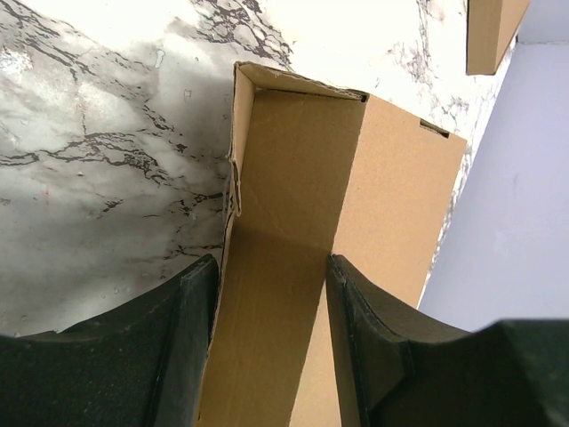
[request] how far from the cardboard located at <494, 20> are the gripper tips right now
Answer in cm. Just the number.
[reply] 38
